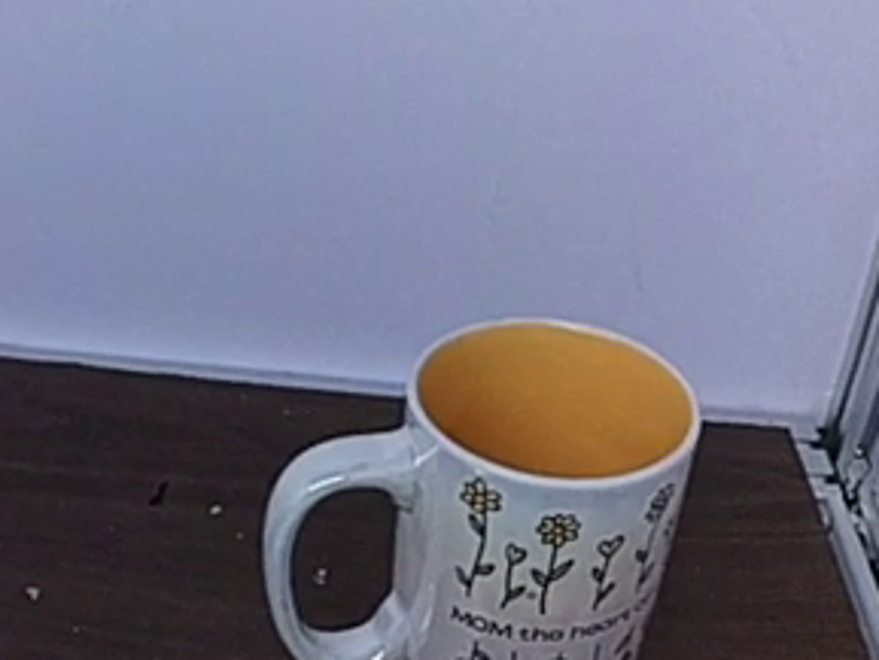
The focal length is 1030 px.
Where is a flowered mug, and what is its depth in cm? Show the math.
Location: (503, 640)
Endpoints: (298, 459), (660, 573)
Size in pixels = sqrt((660 - 298)^2 + (573 - 459)^2) = 380 px
True size: about 11.2 cm
Depth = focal length * true size / size in pixels = 1030 * 11.2 / 380 = 30.4 cm
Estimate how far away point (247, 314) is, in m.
0.531
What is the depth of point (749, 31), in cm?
43.7
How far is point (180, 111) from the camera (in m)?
0.483
